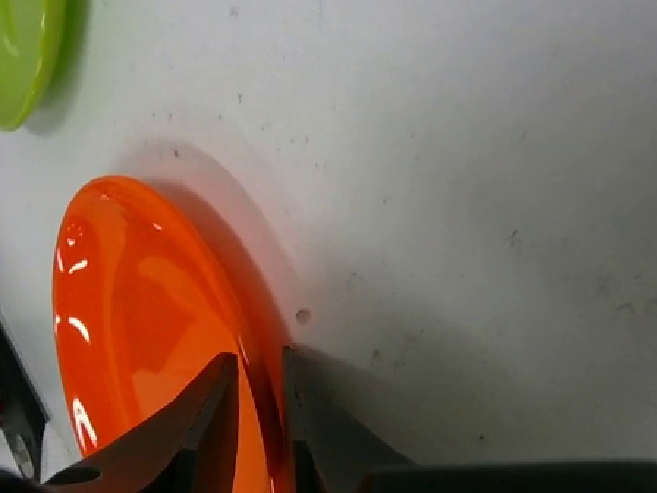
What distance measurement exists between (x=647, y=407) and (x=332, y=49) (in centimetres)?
8.7

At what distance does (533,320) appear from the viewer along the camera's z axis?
0.10m

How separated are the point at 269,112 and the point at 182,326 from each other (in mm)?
75

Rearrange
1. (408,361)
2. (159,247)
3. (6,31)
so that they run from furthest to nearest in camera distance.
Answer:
1. (6,31)
2. (159,247)
3. (408,361)

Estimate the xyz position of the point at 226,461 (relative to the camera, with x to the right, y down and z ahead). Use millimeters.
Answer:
(-20, 42, 108)

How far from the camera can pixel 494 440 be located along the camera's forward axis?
10.6 cm

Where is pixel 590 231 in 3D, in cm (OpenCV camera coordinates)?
(3.9, -0.2, 9.0)

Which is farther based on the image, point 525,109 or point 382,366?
point 382,366

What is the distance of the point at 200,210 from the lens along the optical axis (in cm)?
16.8

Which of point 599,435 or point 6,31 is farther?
point 6,31

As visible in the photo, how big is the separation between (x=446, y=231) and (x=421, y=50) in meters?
0.03

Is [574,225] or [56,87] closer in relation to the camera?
[574,225]

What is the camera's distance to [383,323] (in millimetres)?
122

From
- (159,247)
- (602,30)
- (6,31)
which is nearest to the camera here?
(602,30)

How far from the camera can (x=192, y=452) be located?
0.260ft

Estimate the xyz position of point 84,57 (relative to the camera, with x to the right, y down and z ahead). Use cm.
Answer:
(-9.0, -6.9, 21.1)

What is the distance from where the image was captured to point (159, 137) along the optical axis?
179mm

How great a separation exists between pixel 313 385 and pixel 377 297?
0.90 inches

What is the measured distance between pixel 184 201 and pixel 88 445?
0.13 metres

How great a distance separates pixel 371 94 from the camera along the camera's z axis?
0.383 feet

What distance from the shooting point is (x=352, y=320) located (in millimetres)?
129

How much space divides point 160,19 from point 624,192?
13.6 centimetres

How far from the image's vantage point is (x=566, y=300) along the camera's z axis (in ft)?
0.31
